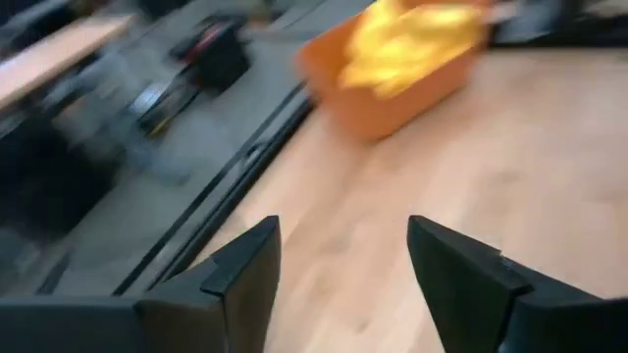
In this picture, how far from the camera is the surface at <301, 285>? (in cm) Answer: 36.8 cm
What is the distance between the camera and the orange basket at <339, 93>? (in cm) Answer: 43.9 cm
I need to know: is the surface at <542, 289> over 3.3 cm from the camera? Answer: Yes
Looking at this photo, is the surface at <388, 151> farther from the camera than the surface at <211, 66>? Answer: No
